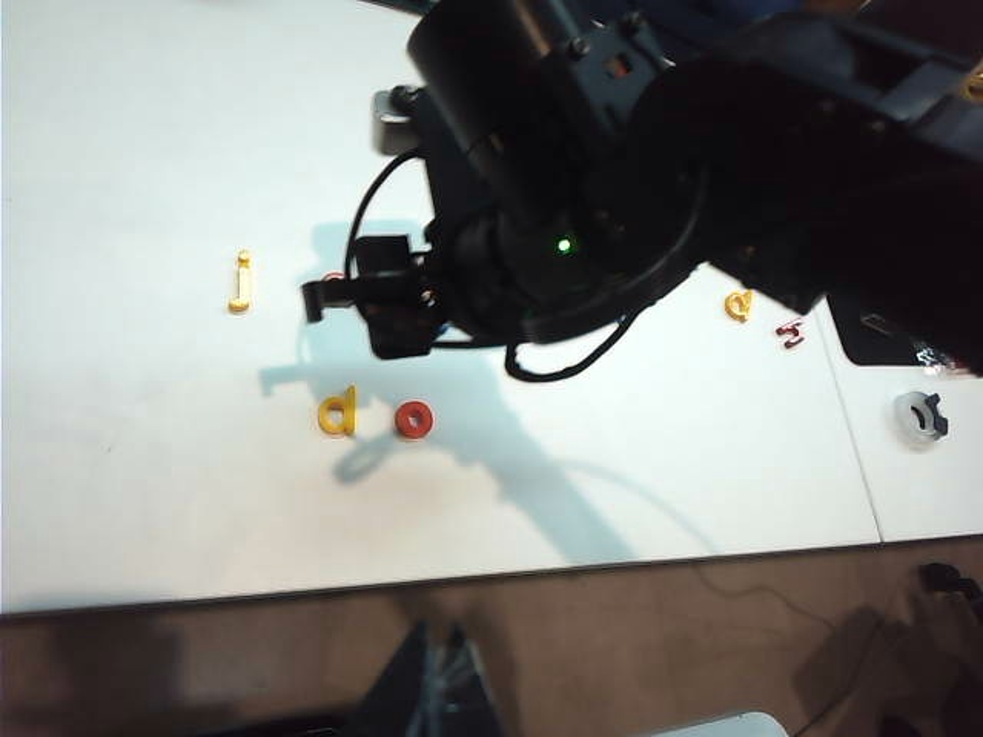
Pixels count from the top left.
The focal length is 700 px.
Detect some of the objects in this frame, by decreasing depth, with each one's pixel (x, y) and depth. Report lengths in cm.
red letter o: [413, 419]; 46.4 cm
yellow letter d: [347, 404]; 44.8 cm

